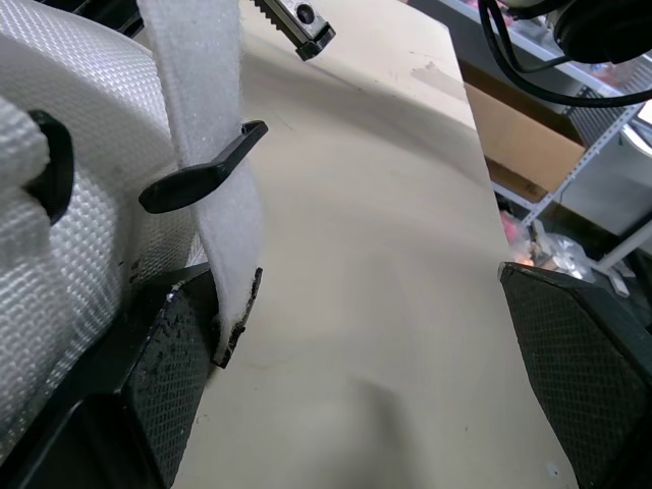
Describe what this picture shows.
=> A gripper with two black textured jaws is over a pale tabletop, with white woven fabric and a white fuzzy strip with a black clip-like piece across it on the left, and shelving in the background.
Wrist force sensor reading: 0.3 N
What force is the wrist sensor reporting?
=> The wrist sensor is reporting 0.3 N.
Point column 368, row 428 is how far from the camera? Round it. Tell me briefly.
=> About 4 in.
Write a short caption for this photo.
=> Black gripper jaws beside white woven material on a pale table.
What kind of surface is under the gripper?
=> It is a plain, pale cream or beige tabletop with a few marks on it.
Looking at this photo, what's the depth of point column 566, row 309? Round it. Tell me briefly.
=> I'd say 3 in.
